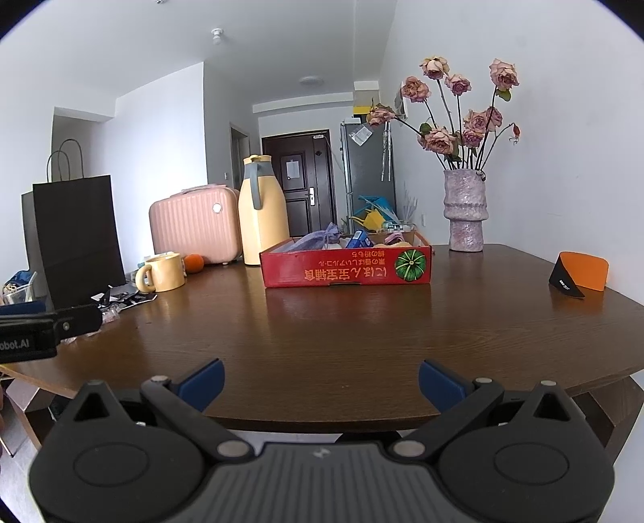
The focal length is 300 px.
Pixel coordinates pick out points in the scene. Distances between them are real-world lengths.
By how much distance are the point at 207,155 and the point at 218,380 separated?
129.30 inches

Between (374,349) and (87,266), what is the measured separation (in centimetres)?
68.6

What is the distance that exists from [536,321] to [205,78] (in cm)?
360.3

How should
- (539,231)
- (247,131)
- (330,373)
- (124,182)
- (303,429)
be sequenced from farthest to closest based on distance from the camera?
(247,131)
(124,182)
(539,231)
(330,373)
(303,429)

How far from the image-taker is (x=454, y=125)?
4.012 feet

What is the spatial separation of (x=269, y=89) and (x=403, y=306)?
4.417 meters

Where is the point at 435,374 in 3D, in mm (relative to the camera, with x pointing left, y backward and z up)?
(-46, -114, -34)

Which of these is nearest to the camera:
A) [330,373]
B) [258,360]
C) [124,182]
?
[330,373]

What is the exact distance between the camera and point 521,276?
52.4 cm

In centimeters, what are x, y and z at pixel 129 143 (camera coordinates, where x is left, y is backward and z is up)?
(230.9, -269.4, 175.1)

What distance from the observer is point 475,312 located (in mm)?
386

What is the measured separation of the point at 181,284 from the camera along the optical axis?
26.79 inches

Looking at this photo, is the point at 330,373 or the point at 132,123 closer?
the point at 330,373

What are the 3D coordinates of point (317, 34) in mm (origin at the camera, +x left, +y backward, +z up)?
(61, -2171, 2556)

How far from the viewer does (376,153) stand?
3.065 metres

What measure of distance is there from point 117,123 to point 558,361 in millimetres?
4256

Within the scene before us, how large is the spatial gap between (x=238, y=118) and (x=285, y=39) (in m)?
1.631

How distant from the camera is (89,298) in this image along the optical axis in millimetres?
557

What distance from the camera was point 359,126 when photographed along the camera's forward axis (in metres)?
2.980

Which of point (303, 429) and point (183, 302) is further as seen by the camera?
point (183, 302)

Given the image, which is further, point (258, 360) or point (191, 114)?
point (191, 114)

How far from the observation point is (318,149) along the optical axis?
4681 mm

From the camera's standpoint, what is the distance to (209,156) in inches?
111.00
